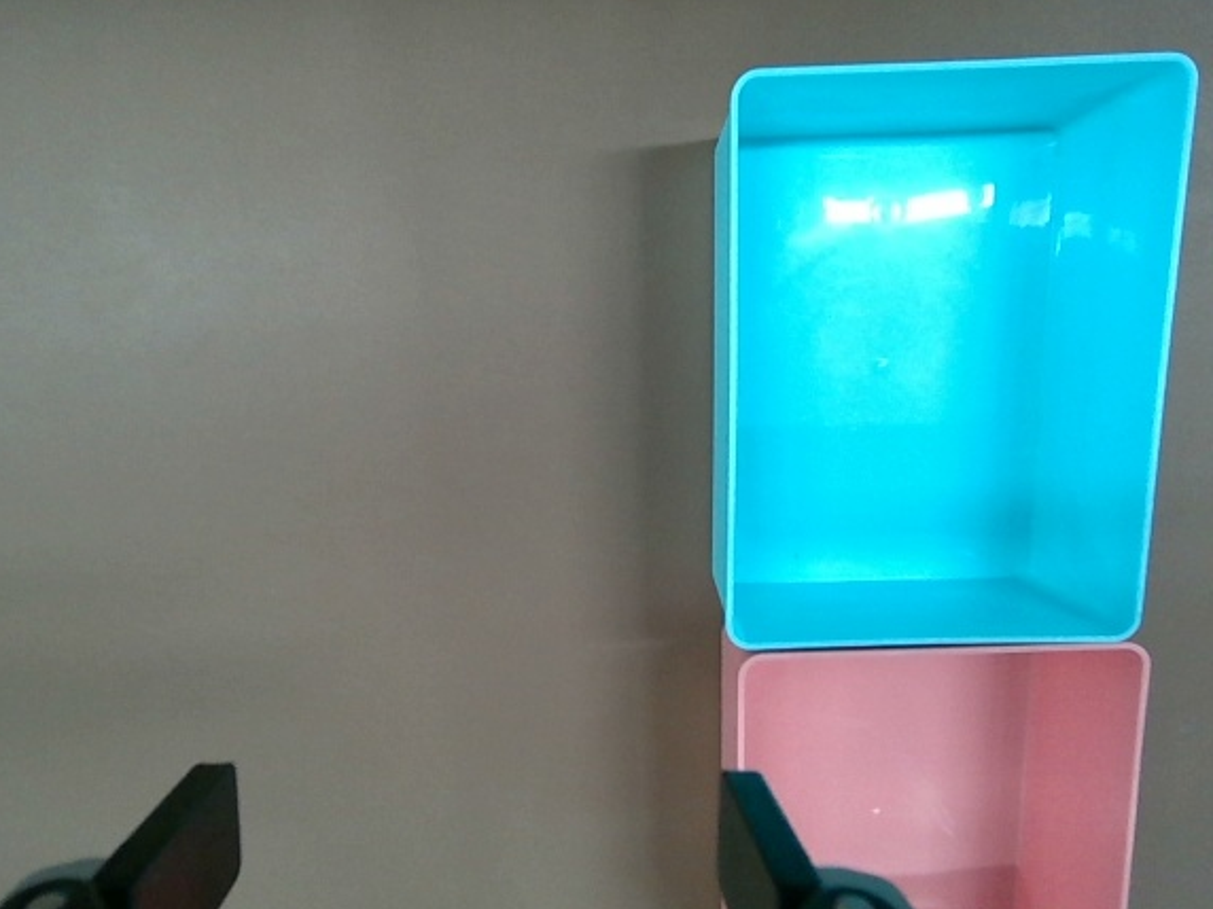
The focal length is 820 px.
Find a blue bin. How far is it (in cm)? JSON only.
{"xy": [946, 232], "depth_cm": 53.4}
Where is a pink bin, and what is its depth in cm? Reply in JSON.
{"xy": [965, 776], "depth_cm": 59.5}
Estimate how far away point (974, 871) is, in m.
0.607
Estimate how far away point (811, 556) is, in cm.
57.4
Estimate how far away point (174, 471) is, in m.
0.572
